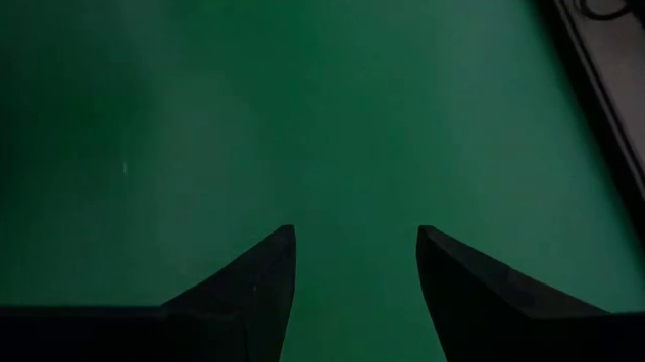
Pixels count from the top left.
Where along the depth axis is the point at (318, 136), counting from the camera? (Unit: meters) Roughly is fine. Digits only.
0.26
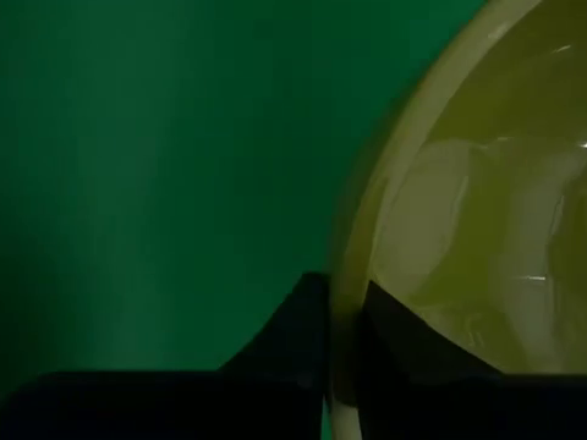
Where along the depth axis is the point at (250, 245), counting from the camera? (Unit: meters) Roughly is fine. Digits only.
0.26
